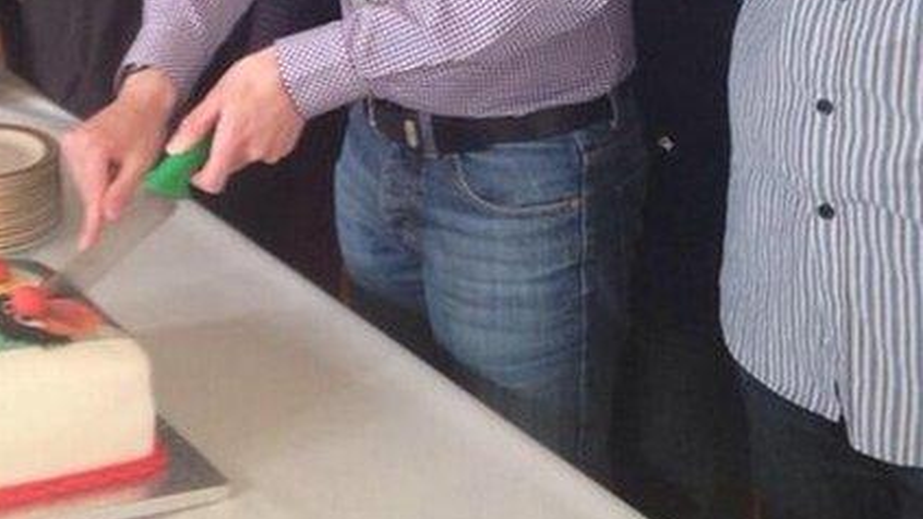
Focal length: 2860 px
> Find the depth of the green knife.
[1] 2.59 m [2] 1.80 m
[1] 2.59 m
> What's the depth to the spot at (841,293)?
[1] 0.26 m [2] 0.55 m [3] 2.49 m [4] 1.17 m
[3] 2.49 m
> Could you work out the distance between the green knife at (132,221) and the spot at (878,208)?
[1] 0.66 m [2] 0.33 m [3] 0.16 m [4] 1.33 m
[1] 0.66 m
> distance from camera to the spot at (548,166)?
[1] 5.03 m [2] 0.78 m [3] 2.71 m [4] 1.46 m
[3] 2.71 m
